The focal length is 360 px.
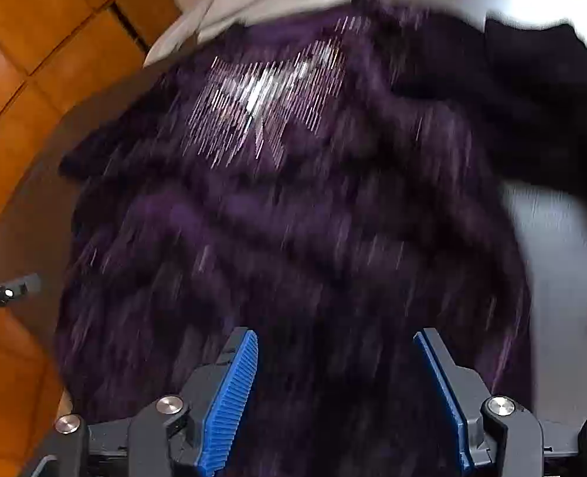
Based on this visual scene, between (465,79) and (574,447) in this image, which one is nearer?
(574,447)

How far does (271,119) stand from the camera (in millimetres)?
297

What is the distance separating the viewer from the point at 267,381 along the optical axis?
185 mm

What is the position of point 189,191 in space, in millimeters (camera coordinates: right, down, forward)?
(-85, -38, 285)

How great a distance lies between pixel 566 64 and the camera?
17.1cm

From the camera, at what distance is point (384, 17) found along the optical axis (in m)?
0.294

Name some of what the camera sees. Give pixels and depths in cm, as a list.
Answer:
- black garment (538,98): 18.3 cm
- dark purple fuzzy sweater (286,208): 23.5 cm
- round dark grey table (556,251): 16.9 cm

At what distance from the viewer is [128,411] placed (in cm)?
21.3

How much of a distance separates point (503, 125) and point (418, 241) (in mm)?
101

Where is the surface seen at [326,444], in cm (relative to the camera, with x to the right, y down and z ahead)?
(1.4, 10.3, 15.8)

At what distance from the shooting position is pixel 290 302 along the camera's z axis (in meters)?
0.201

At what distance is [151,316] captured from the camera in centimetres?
23.9

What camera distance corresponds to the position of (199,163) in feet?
0.988

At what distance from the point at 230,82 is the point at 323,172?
0.670 feet

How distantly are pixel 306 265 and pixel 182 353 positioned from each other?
9.9 centimetres

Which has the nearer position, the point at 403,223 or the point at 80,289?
the point at 403,223

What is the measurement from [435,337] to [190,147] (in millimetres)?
285

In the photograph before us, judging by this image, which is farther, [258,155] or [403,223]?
[258,155]
